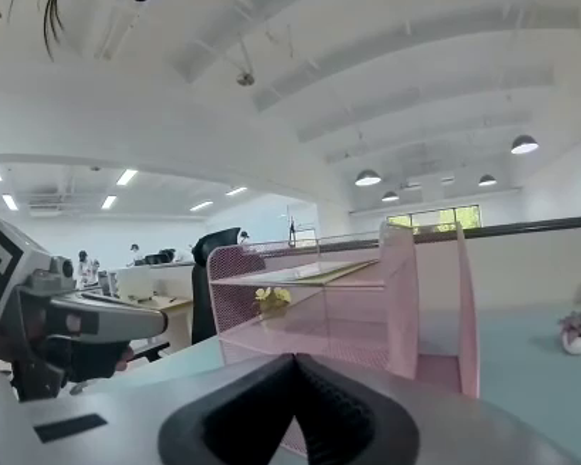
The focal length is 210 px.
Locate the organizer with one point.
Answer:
(333, 305)

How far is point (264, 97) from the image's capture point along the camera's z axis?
134.19 inches

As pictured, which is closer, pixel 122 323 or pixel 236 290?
pixel 122 323

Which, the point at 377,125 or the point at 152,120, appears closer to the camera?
the point at 152,120

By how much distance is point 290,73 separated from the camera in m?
2.896

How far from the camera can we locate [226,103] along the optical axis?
321.7 cm

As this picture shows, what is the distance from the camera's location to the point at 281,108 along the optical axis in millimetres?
3736

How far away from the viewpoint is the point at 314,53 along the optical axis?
2.519m

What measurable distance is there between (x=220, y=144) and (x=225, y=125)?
0.344 metres

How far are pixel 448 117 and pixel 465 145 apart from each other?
4.336 feet

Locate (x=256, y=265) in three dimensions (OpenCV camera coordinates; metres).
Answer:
(-0.056, 0.053, 0.343)

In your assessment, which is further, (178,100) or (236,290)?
(178,100)

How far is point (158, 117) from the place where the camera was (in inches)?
99.17

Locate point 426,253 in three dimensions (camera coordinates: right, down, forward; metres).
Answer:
(0.424, 0.061, 0.592)

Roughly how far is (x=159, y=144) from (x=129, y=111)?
58.7 centimetres

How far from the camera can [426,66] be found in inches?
100.44

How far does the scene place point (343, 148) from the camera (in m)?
5.065

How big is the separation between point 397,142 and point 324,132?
1.684m
